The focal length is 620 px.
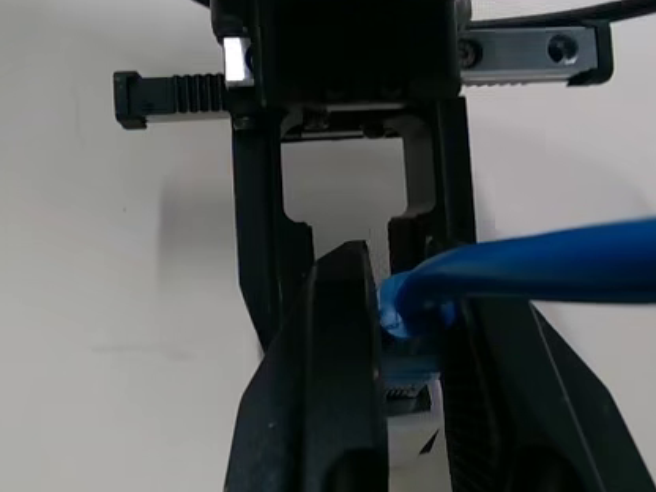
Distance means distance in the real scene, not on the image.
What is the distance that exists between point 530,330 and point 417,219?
6.3 cm

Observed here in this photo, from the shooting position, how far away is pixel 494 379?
0.218 ft

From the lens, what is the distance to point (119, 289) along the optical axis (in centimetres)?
17.5

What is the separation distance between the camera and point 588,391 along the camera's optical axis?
6.8 cm

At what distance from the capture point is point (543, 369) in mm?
68

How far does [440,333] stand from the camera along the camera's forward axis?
7.9 cm

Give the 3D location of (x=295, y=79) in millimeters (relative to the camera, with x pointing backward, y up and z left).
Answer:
(-110, 30, 6)

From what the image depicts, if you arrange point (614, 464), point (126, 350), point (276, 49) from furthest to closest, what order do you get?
point (126, 350)
point (276, 49)
point (614, 464)

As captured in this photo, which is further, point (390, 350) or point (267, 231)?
point (267, 231)

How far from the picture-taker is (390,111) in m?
0.127

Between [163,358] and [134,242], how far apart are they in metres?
0.038

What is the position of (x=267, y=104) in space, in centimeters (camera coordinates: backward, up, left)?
(-11.2, 2.6, 1.1)

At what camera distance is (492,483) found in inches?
2.51

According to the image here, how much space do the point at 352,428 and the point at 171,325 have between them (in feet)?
0.387

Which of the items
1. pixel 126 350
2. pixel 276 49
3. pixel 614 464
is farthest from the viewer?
pixel 126 350

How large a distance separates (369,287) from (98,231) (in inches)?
5.06

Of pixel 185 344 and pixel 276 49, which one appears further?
pixel 185 344

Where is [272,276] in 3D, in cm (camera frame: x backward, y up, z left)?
(-12.5, -0.6, 1.1)

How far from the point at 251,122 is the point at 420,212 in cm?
4.0

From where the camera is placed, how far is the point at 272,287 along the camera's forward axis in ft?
0.411

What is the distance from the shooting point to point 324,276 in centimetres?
8.0

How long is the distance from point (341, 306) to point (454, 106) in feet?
0.224
